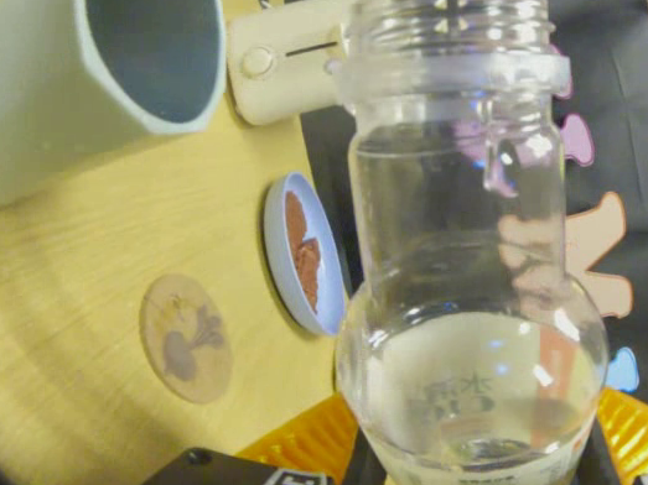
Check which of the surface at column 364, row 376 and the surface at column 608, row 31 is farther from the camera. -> the surface at column 608, row 31
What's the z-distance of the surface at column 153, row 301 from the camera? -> 25.0 cm
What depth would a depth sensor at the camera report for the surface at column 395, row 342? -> 8.0 cm
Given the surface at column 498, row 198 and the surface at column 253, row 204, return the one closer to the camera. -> the surface at column 498, row 198
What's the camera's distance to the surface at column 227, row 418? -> 27.5 cm
